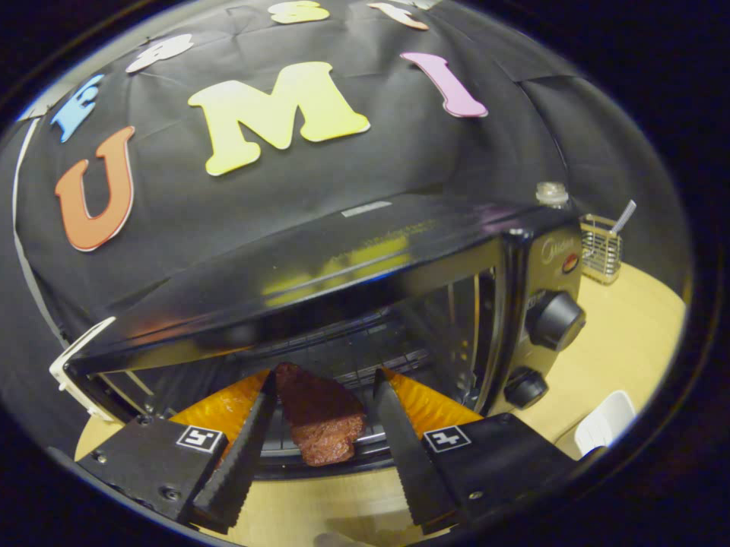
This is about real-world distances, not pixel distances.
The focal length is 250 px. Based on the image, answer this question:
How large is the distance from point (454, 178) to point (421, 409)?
0.557 meters

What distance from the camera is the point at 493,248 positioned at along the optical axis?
3.71 inches

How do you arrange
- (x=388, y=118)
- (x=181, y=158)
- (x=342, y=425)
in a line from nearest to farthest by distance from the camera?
1. (x=342, y=425)
2. (x=181, y=158)
3. (x=388, y=118)

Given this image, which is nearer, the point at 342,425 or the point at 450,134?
the point at 342,425

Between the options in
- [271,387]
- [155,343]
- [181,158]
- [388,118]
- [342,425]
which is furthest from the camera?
[388,118]

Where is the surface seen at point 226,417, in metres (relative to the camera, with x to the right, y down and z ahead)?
(-0.061, 0.077, 0.080)

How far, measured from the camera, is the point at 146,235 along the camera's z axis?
1.191 ft

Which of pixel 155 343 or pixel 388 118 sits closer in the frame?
pixel 155 343

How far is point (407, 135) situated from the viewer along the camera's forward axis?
460 millimetres

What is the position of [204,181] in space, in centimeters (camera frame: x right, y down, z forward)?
(-31.3, -21.8, 38.0)

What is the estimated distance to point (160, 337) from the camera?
78 mm

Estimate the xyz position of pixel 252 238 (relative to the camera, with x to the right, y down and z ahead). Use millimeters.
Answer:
(-220, -80, 439)

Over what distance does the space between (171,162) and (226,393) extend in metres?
0.532

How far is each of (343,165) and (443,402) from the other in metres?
0.484

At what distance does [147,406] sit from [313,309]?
17.4cm

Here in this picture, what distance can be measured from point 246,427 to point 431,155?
596mm

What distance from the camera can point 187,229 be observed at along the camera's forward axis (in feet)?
1.290

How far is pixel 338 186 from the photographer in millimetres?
462

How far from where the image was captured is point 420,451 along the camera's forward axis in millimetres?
64

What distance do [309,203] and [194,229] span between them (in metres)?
0.249

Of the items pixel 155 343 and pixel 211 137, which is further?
pixel 211 137

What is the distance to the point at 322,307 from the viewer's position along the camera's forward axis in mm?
84

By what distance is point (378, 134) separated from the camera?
0.449 metres
